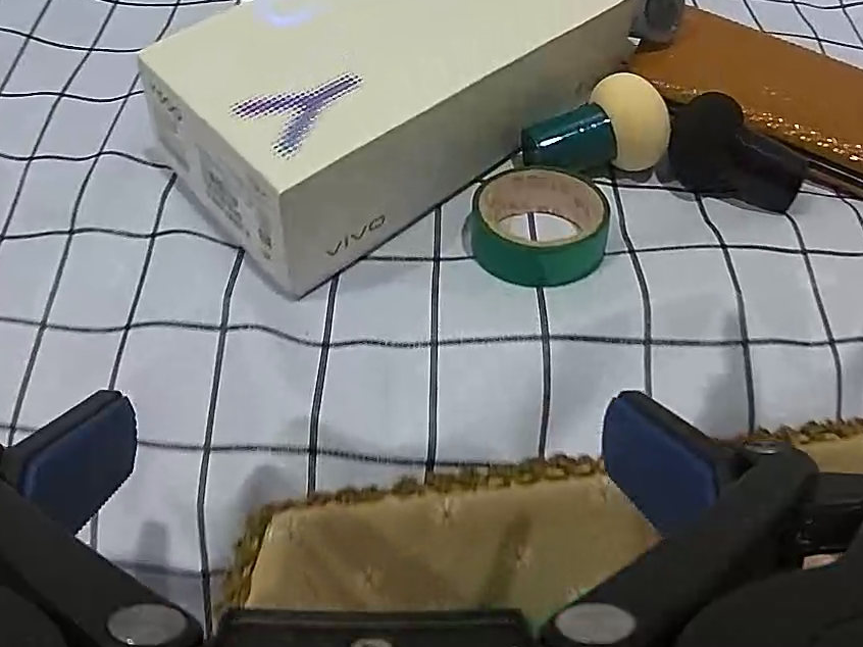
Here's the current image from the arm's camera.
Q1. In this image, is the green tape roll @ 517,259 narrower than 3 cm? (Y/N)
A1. N

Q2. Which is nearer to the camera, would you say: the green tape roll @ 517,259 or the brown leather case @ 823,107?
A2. the green tape roll

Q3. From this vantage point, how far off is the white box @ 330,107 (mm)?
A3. 233 mm

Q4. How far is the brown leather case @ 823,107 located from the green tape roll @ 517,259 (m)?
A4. 0.166 m

